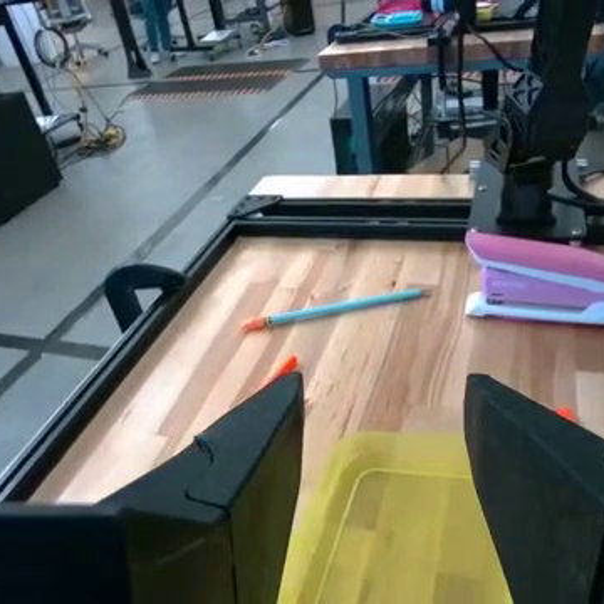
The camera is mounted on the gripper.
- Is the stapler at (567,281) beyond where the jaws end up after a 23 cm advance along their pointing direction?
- yes
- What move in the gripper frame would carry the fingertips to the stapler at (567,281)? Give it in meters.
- right by 0.183 m, down by 0.084 m, forward by 0.354 m
